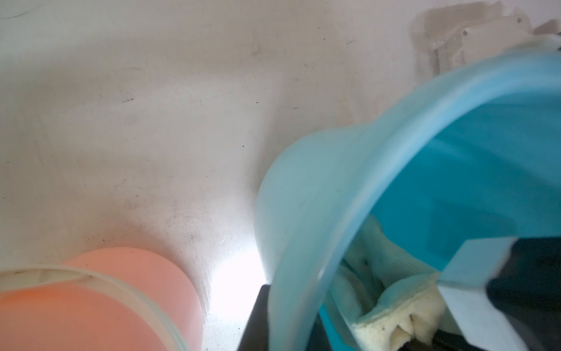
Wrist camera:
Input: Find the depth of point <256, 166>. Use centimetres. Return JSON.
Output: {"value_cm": 25.6}
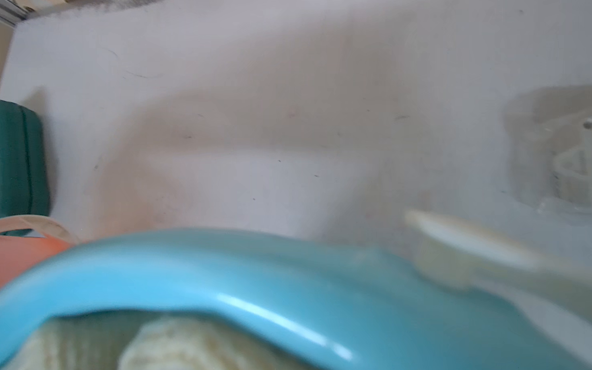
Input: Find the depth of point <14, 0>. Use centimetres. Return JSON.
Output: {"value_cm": 44.7}
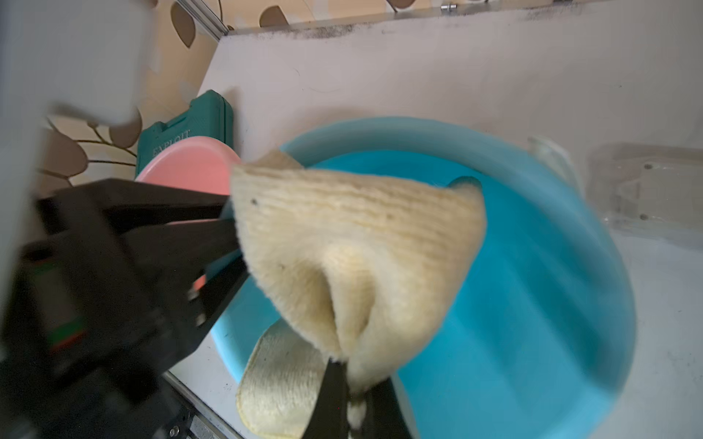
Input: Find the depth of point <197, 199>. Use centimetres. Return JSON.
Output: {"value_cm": 12.4}
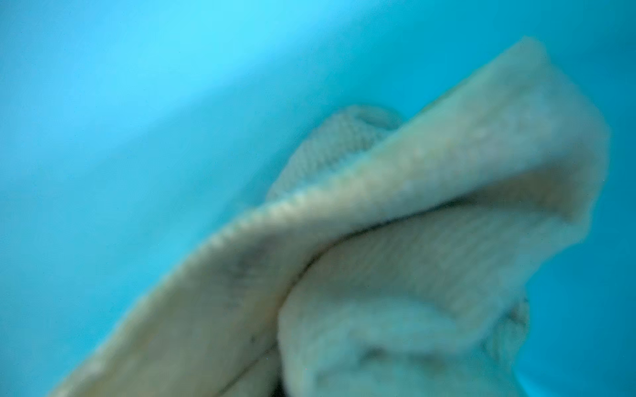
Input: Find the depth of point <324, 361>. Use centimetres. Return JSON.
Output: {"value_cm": 6.8}
